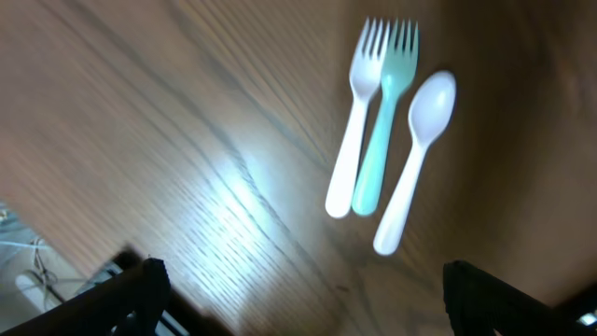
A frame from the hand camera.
What distance separates the point at column 402, row 193 from the camera in inches? Just the number.
Answer:
10.3
Could you estimate how far the point at column 2, row 113 is from the camera in inches? Just the number.
Answer:
10.8
Using depth, how far is the point at column 43, row 178 from the point at column 334, row 30 in inches? Just the number.
Answer:
11.9
